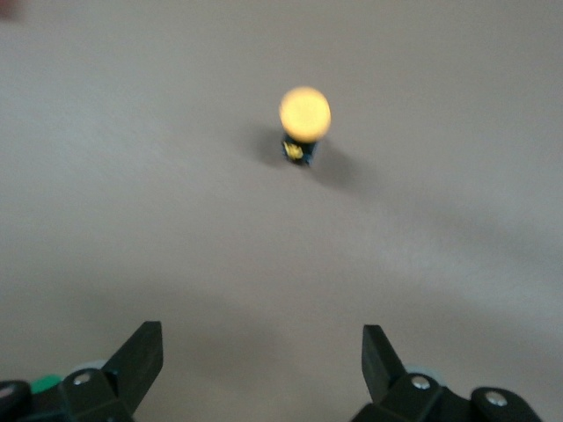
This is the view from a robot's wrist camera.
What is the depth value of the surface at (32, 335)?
31.4 cm.
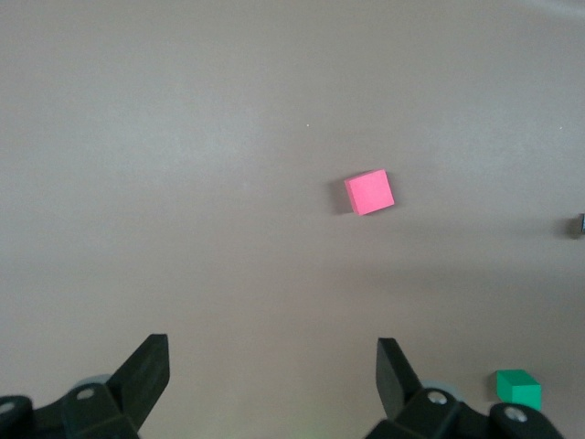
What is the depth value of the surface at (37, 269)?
65.5 cm.
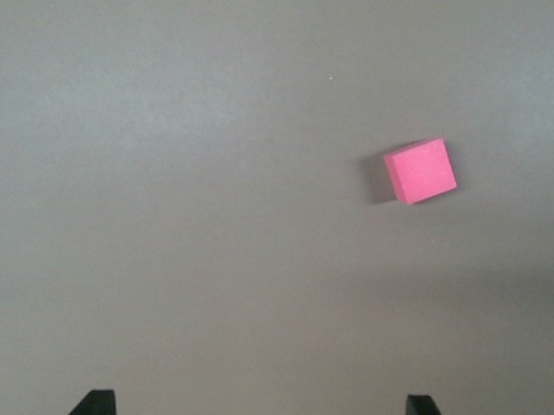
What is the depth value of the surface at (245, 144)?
62.3 cm.
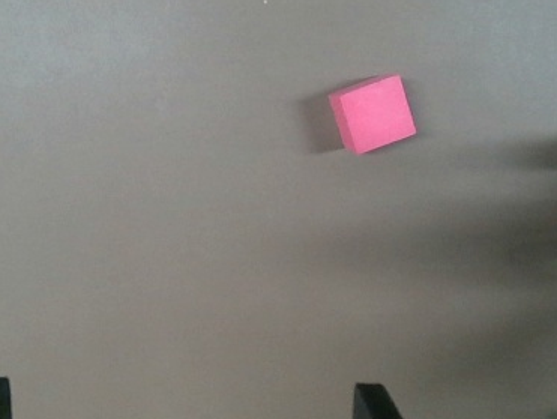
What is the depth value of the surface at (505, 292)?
67.2 cm.
